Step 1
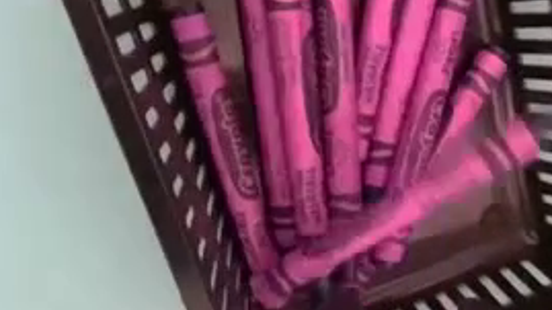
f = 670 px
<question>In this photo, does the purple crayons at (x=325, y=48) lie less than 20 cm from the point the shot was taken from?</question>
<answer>Yes</answer>
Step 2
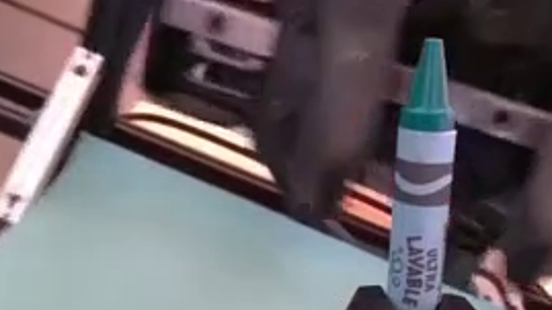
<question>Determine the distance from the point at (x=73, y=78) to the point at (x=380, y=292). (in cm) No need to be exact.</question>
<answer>Around 51 cm</answer>
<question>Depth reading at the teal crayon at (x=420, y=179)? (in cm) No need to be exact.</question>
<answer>Around 9 cm</answer>
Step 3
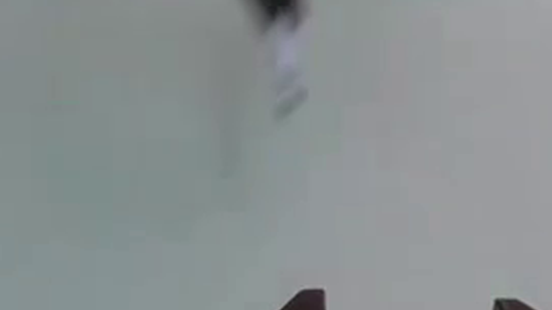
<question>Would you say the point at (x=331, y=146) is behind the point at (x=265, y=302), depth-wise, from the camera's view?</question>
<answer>Yes</answer>
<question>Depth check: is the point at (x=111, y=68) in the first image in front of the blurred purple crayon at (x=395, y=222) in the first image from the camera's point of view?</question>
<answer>Yes</answer>
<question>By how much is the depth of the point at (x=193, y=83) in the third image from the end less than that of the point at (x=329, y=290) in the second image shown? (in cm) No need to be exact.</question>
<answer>40 cm</answer>
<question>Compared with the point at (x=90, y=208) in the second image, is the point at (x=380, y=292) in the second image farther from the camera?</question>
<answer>No</answer>
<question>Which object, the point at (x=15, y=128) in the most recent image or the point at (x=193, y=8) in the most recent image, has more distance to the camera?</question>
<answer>The point at (x=193, y=8) in the most recent image</answer>
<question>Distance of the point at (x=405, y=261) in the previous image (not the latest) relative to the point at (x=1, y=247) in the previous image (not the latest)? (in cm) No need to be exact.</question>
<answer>Around 45 cm</answer>
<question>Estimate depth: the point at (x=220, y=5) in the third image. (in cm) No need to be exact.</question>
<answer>Around 37 cm</answer>
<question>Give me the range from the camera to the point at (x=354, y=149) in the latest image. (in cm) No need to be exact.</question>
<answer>Around 34 cm</answer>
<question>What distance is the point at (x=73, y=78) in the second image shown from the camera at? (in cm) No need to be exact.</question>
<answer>Around 57 cm</answer>
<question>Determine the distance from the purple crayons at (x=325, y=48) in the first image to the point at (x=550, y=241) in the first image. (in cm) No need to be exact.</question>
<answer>Around 9 cm</answer>
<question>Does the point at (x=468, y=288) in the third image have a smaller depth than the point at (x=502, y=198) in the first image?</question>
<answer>No</answer>
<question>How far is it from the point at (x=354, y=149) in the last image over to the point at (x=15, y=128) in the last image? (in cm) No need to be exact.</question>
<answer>Around 16 cm</answer>
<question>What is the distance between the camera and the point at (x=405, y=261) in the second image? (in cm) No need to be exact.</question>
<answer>Around 9 cm</answer>
